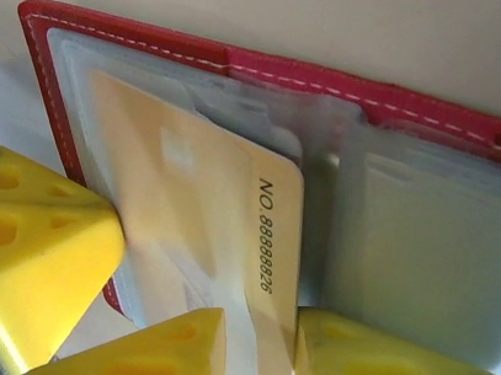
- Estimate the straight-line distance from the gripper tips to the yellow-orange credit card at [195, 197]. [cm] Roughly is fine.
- 3 cm.
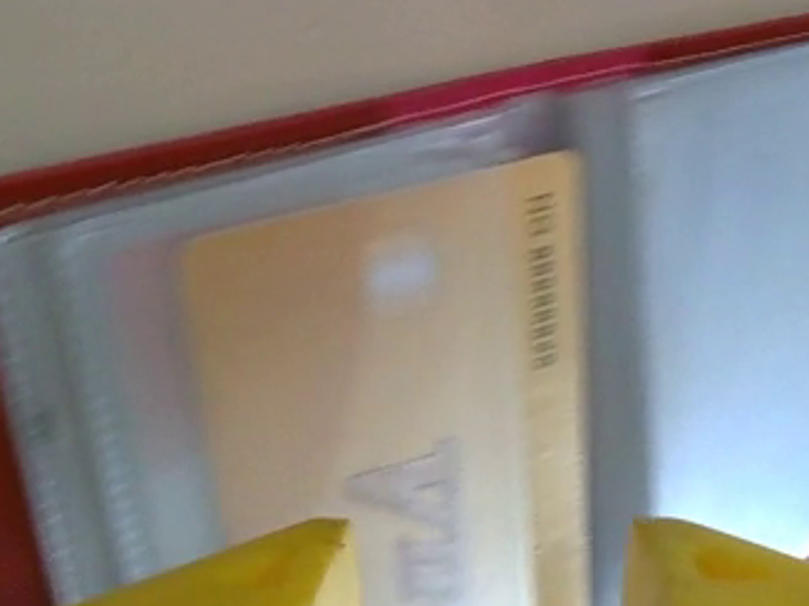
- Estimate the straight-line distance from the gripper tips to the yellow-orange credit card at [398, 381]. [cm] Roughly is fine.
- 3 cm.
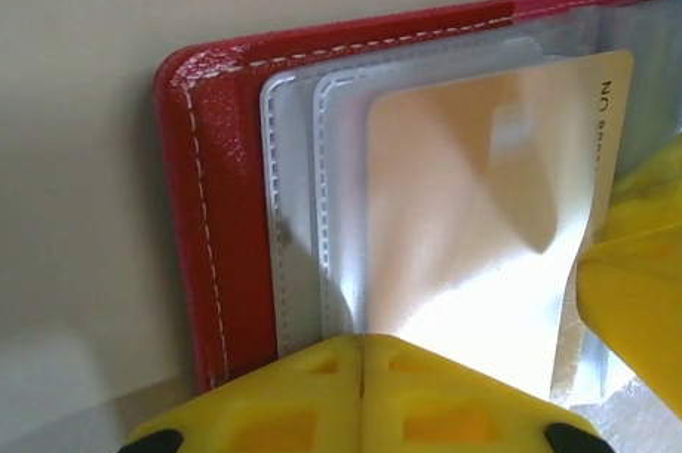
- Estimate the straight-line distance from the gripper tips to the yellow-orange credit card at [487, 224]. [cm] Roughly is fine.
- 3 cm.
